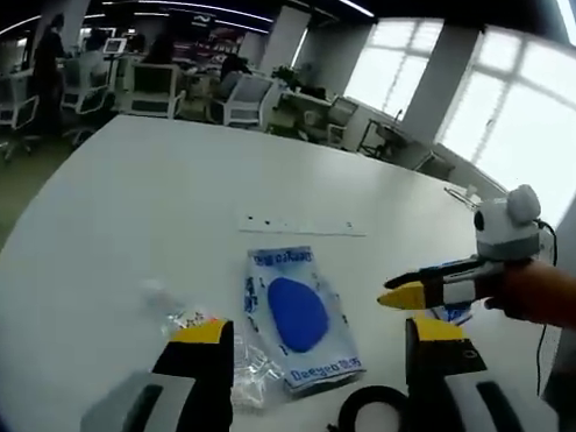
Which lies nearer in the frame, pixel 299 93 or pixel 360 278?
pixel 360 278

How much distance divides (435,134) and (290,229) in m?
2.721

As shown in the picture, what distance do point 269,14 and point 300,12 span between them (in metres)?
0.858

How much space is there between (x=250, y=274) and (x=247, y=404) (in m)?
0.181

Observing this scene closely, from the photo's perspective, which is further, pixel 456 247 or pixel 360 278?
pixel 456 247

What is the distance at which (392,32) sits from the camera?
9.785 ft

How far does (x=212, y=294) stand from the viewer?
0.300 meters

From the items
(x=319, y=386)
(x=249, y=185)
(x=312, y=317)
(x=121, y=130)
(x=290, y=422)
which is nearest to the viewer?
(x=290, y=422)

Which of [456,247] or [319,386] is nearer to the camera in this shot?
[319,386]

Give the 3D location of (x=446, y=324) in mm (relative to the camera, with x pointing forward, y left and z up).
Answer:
(87, -71, -51)

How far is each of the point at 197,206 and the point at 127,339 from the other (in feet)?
0.922

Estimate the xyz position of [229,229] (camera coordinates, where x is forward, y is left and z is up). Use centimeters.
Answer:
(41.5, 10.1, -2.4)

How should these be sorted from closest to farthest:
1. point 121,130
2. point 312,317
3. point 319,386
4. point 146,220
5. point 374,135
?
point 319,386 < point 312,317 < point 146,220 < point 121,130 < point 374,135

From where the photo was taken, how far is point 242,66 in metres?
2.139

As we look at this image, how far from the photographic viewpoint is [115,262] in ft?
0.913

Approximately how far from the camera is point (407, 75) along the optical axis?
280.5 centimetres

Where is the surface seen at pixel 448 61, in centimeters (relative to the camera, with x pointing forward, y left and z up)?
(206.5, -188.7, 191.9)

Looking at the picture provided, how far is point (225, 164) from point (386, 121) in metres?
3.213

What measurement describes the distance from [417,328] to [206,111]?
2.704 meters

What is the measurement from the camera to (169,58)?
1.578 metres

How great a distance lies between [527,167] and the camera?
4.597ft

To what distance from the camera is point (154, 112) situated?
1.838m

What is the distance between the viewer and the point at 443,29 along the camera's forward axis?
2.020 meters
